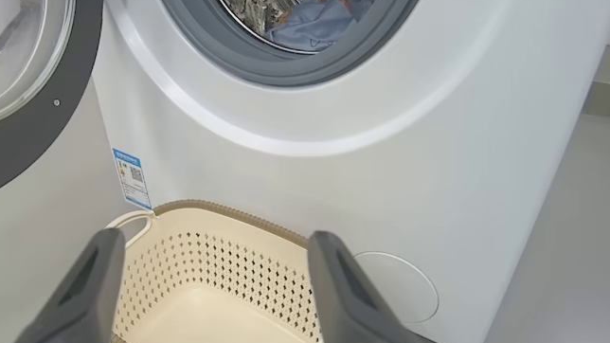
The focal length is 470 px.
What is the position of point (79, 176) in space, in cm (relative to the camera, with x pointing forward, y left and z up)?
(82.7, 42.7, -1.0)

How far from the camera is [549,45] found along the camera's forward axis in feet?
1.145

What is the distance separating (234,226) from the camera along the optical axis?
559 mm

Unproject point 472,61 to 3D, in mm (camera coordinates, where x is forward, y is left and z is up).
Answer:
(381, -121, 83)

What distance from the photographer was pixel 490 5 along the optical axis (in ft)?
1.199

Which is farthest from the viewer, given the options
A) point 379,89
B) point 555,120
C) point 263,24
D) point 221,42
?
point 263,24

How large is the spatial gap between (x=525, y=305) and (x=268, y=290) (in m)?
0.313

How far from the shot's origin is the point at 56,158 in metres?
0.868

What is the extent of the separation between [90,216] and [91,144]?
24.3cm

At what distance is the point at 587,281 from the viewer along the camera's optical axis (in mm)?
677

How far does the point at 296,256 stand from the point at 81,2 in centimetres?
36.6

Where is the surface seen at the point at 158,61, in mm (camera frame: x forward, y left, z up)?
(547, 177, 136)

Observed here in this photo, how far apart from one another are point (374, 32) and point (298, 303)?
31.1 cm

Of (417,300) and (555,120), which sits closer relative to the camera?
(555,120)

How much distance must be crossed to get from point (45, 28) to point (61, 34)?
0.018 metres

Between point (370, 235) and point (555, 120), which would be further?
point (370, 235)

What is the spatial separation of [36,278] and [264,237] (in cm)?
35.6

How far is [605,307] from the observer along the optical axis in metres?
0.644

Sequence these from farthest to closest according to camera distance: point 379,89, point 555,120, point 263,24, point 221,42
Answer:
1. point 263,24
2. point 221,42
3. point 379,89
4. point 555,120

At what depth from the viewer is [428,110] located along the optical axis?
41.3 cm

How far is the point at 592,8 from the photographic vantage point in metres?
0.327

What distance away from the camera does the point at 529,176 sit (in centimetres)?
40.3

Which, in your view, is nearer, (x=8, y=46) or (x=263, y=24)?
(x=8, y=46)
